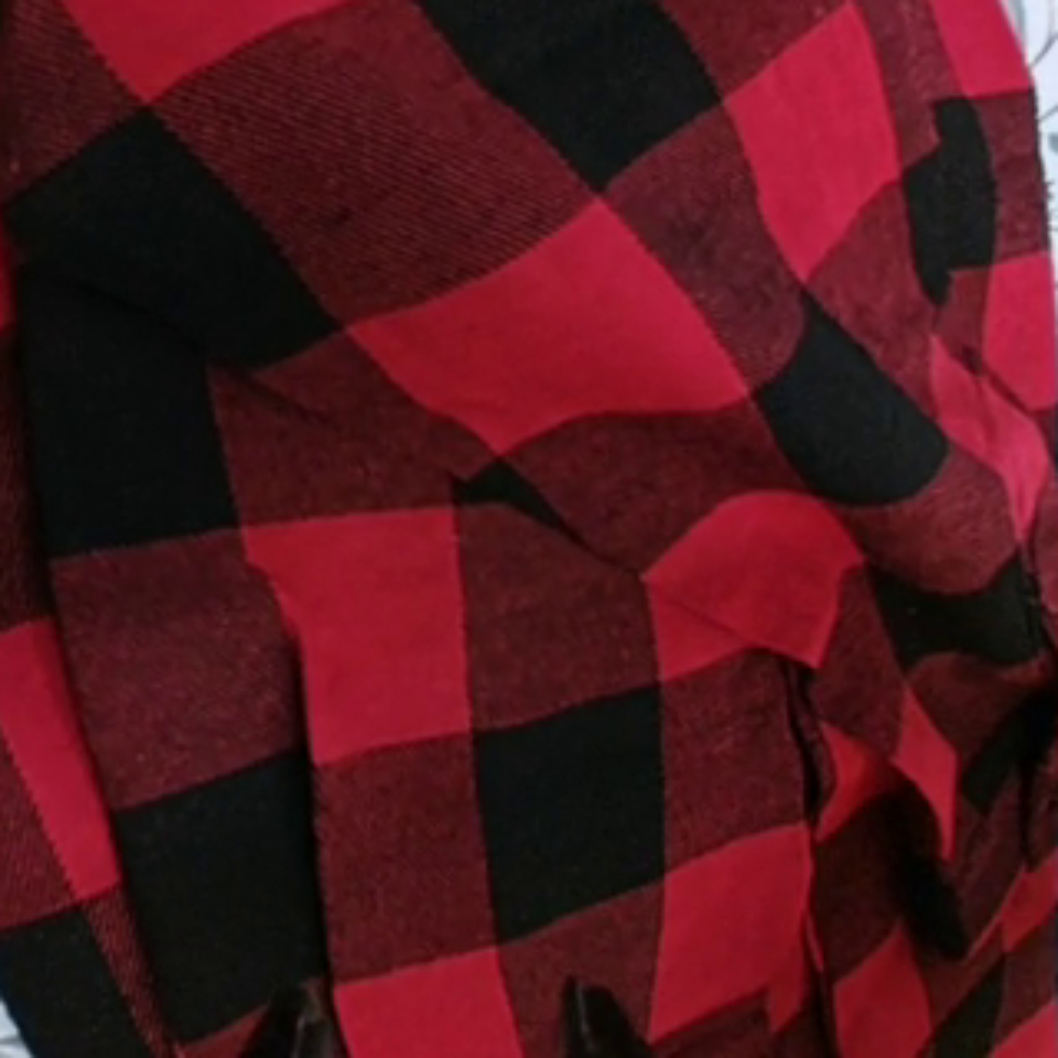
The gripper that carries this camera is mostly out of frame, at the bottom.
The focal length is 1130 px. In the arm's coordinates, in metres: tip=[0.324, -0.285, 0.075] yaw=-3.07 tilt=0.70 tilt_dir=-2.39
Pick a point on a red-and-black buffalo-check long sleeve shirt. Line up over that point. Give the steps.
Red-and-black buffalo-check long sleeve shirt: at (573, 560)
Where the gripper would land: (193, 828)
Gap right in the picture ≈ 0.067 m
Gap up in the picture ≈ 0.033 m
Picture right, in the arm's axes = (cos(yaw), sin(yaw)) = (cos(-3.07), sin(-3.07)) = (-0.997, -0.072)
Picture up, in the arm's axes = (-sin(yaw), cos(yaw)) = (0.072, -0.997)
Move = gap right × picture right + gap up × picture up = 0.067 × (-0.997, -0.072) + 0.033 × (0.072, -0.997) = (-0.064, -0.038) m
New position = tip + move = (0.324, -0.285) + (-0.064, -0.038) = (0.260, -0.323) m
Distance to move = √((-0.064)² + (-0.038)²) = 0.074 m
Lined up before the move (within 0.02 m)? 0.074 ≥ 0.02, so no
